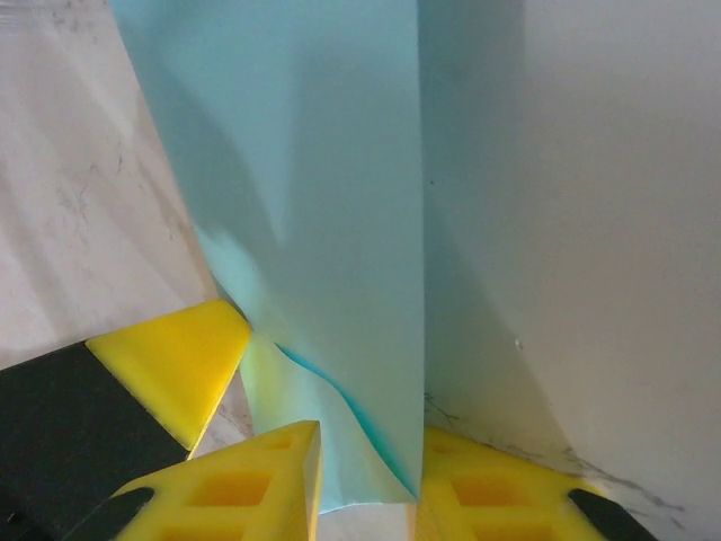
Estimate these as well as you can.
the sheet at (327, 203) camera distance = 8 cm
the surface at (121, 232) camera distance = 21 cm
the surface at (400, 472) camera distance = 9 cm
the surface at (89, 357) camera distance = 10 cm
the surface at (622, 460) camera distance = 6 cm
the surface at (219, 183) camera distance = 11 cm
